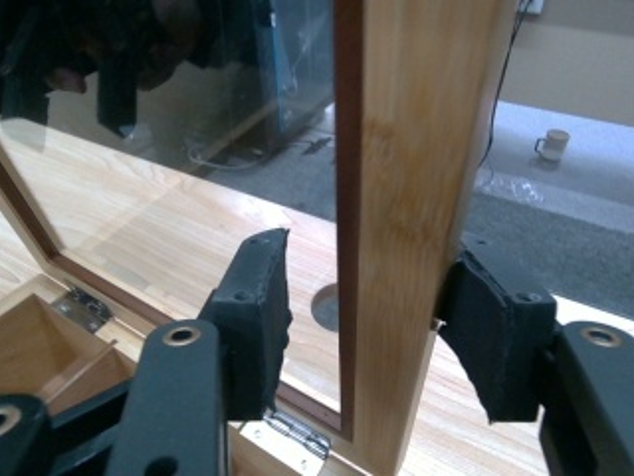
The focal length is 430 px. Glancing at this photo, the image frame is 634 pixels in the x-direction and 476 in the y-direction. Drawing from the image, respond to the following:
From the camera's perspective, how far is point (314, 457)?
0.567 feet

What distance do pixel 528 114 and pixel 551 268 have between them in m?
1.05

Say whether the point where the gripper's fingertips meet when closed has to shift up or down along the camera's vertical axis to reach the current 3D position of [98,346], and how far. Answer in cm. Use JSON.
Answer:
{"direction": "down", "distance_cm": 5.0}

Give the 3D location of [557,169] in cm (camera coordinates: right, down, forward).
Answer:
(94.5, -26.8, 165.4)

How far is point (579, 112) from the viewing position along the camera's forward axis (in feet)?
4.19

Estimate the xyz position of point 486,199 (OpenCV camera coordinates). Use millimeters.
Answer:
(607, -138, 1520)

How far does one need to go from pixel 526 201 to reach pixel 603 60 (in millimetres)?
501

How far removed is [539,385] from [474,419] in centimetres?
21.3

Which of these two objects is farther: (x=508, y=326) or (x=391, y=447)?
(x=391, y=447)

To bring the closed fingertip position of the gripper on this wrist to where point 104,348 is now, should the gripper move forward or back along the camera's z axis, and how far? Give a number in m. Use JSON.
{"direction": "forward", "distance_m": 0.119}

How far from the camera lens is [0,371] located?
247 mm

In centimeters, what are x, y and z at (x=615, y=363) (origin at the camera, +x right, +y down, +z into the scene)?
(4.3, 1.8, 6.0)

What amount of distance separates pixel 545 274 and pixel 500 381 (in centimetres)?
133.2

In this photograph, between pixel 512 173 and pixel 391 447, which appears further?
pixel 512 173

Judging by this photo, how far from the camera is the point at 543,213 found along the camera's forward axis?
1454 millimetres

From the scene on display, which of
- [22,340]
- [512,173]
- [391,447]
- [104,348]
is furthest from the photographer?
[512,173]

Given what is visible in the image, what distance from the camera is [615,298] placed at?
3.819 feet

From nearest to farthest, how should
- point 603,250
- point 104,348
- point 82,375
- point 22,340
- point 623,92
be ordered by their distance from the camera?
point 82,375 → point 104,348 → point 22,340 → point 623,92 → point 603,250

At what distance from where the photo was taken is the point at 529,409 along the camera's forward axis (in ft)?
0.24

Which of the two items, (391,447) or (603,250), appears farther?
(603,250)

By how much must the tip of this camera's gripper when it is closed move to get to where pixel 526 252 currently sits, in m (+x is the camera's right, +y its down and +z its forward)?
(0.637, 0.038, 1.200)

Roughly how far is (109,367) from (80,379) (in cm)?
1.4

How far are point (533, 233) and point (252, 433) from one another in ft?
4.63

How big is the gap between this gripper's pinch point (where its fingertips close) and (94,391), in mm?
176

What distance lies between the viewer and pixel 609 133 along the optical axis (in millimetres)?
1860

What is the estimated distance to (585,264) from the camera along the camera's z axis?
1266mm

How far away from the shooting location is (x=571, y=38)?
1171 mm
